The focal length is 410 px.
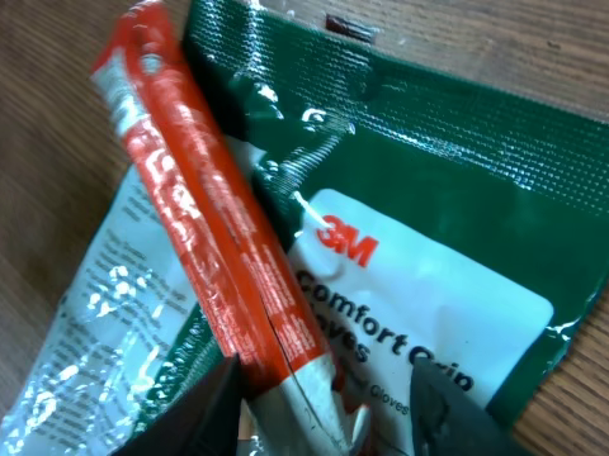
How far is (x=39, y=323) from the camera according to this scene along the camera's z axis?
172 mm

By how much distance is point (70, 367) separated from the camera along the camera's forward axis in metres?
0.139

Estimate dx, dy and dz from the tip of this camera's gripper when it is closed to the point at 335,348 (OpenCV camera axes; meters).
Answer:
(0.003, -0.006, 0.003)

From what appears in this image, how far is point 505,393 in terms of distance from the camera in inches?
3.37

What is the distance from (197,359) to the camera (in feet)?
0.387

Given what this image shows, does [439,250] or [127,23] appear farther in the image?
[127,23]

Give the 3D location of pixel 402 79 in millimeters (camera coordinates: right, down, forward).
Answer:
(26, -39, 105)

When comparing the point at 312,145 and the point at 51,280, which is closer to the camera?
the point at 312,145

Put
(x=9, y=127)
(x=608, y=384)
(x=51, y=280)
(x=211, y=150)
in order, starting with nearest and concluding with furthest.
(x=608, y=384), (x=211, y=150), (x=51, y=280), (x=9, y=127)

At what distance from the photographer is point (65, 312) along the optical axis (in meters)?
0.143

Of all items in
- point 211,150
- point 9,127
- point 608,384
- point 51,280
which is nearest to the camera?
point 608,384

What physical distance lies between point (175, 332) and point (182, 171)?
0.048 metres

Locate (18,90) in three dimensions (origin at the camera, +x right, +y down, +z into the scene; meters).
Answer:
(-0.136, -0.066, 0.201)

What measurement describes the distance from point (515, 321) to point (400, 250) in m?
0.029

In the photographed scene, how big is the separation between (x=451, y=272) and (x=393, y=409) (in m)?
0.033

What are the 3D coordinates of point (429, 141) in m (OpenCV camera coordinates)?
(0.031, -0.021, 0.099)

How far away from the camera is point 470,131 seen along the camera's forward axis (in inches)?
3.78

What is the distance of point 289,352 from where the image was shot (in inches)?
3.51

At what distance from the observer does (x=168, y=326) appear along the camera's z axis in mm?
125

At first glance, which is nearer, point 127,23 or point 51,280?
point 127,23

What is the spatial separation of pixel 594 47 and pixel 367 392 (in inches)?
3.87

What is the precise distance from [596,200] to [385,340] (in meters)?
0.055

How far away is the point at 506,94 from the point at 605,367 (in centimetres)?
6.5

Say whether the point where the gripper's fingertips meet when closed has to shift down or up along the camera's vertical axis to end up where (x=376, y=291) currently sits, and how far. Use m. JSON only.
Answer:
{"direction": "up", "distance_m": 0.020}

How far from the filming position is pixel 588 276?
82 mm

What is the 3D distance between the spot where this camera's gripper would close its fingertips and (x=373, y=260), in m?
0.029

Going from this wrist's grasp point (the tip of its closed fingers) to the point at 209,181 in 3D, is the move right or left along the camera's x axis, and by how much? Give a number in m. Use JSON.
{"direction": "left", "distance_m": 0.029}
